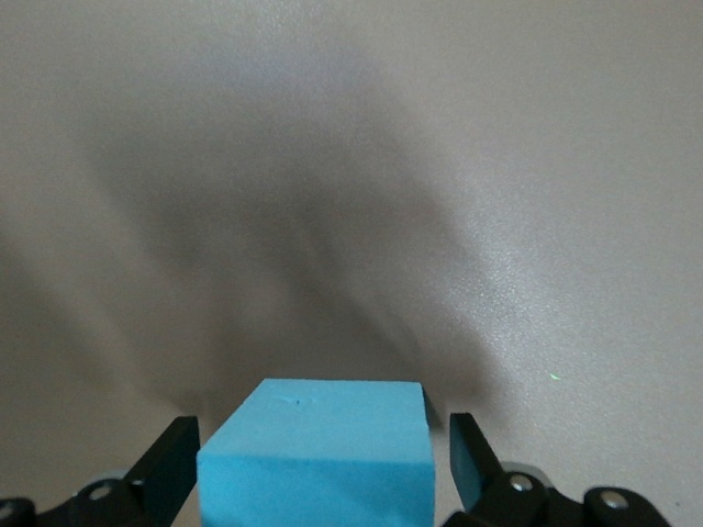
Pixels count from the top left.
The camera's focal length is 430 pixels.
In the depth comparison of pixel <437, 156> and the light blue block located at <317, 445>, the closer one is the light blue block located at <317, 445>.
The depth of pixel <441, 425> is 159 mm.
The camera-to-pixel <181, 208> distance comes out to 161 mm.
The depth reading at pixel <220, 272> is 162 mm.
